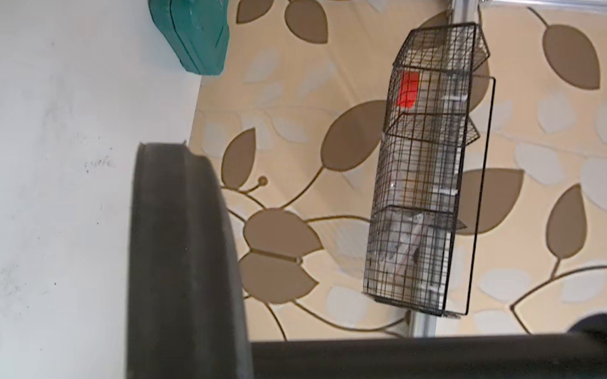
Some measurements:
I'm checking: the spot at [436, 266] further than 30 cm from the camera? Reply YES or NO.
YES.

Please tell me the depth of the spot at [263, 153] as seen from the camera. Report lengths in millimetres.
782 mm.

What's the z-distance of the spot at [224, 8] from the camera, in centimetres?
56.5 cm.

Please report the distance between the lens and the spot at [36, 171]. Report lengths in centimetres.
28.8 cm.

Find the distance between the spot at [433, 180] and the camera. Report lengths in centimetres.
68.4 cm.

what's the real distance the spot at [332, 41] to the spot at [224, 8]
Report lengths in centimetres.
29.0 cm.

